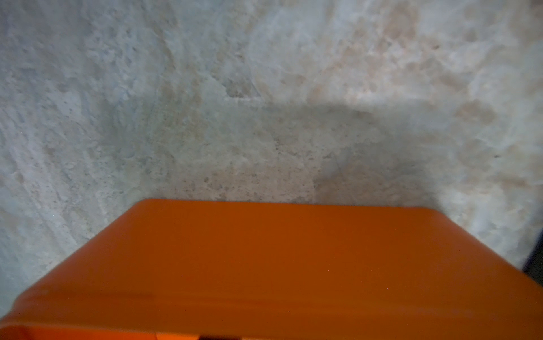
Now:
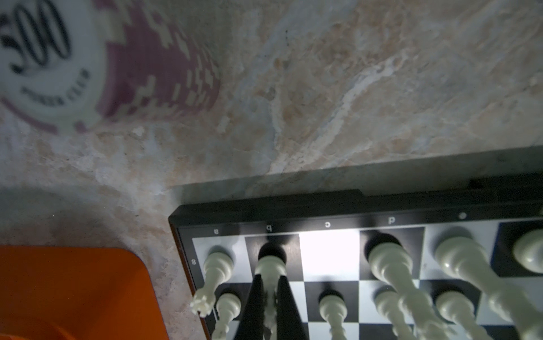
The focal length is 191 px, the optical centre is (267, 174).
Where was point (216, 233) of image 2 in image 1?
out of view
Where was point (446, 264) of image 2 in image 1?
out of view
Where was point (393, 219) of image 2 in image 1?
out of view
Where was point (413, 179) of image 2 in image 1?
out of view
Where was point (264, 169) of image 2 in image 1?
out of view
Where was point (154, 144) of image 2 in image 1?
out of view
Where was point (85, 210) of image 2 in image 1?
[406, 144]
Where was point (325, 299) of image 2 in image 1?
out of view
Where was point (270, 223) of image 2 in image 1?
out of view
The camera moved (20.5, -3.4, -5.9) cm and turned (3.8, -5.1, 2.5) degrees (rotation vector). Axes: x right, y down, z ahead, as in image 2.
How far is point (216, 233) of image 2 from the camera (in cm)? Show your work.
In image 1: out of view, so can't triangulate
Depth ≈ 11.3 cm
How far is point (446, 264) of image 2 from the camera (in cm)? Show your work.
In image 1: out of view, so can't triangulate
Depth ≈ 9.3 cm
